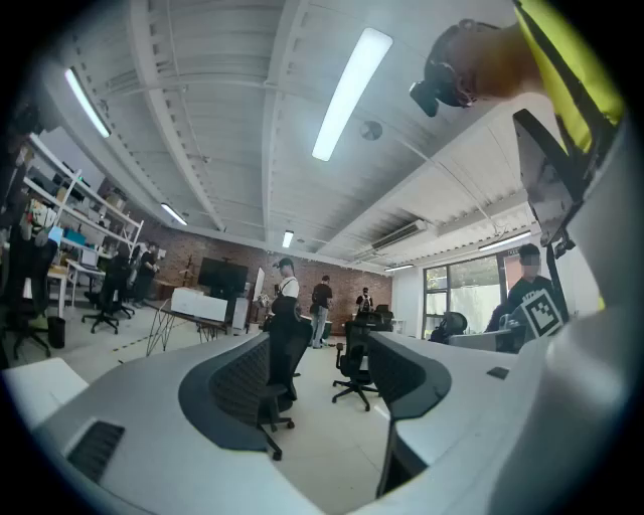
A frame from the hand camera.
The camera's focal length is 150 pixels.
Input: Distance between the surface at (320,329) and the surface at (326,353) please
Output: 0.57 metres
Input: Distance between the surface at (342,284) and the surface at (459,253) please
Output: 3.77 metres
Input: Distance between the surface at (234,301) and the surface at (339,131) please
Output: 4.44 metres
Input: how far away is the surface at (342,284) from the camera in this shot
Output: 5.26 metres
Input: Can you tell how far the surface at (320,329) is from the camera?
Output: 3.43 metres
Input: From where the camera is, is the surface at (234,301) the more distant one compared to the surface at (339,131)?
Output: yes
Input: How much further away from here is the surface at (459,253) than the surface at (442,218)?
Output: 0.88 metres
